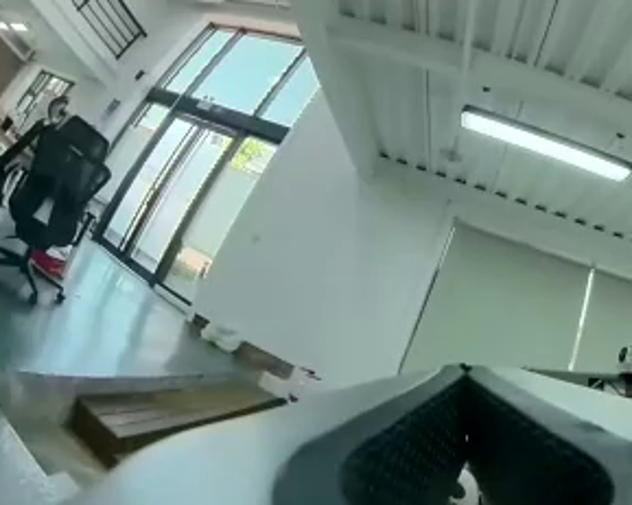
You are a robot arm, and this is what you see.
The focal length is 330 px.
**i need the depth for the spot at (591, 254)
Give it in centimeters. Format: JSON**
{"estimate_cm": 270.9}

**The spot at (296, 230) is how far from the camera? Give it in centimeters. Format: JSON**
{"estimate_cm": 392.9}

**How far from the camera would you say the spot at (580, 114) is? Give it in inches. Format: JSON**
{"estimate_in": 59.7}

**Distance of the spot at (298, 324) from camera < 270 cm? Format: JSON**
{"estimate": false}

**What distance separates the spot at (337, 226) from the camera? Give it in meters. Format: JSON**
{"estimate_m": 3.780}

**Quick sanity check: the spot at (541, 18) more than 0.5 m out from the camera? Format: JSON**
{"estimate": true}

